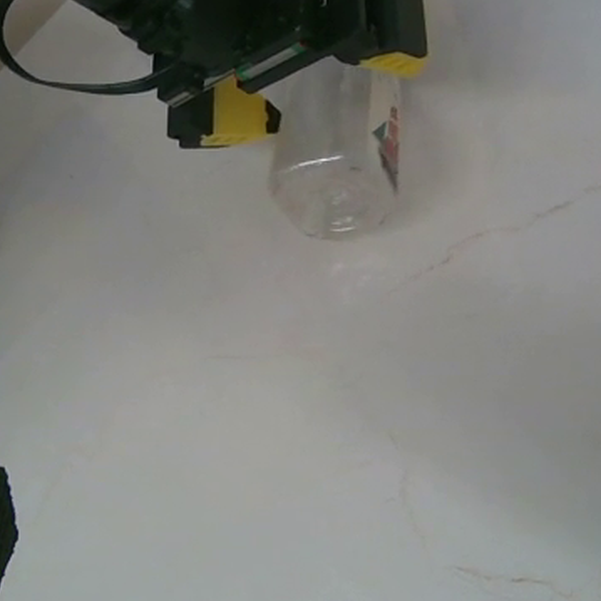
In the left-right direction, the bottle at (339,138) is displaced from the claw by 4 mm right.
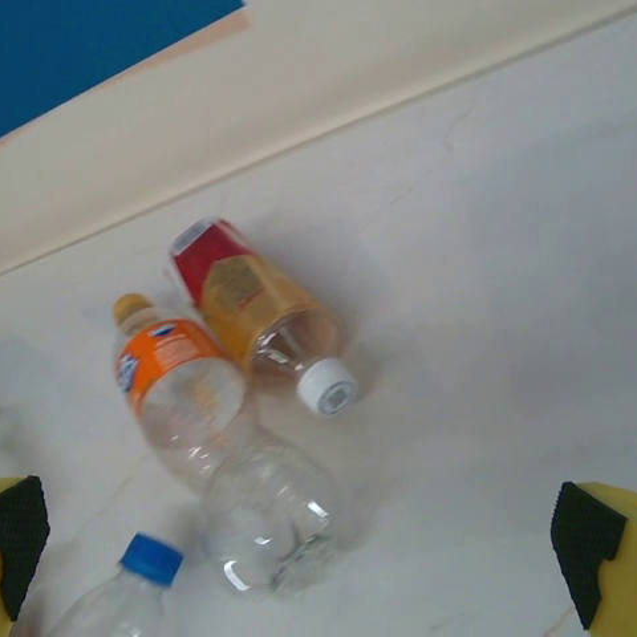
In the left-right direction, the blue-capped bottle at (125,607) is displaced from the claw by 97 mm left.
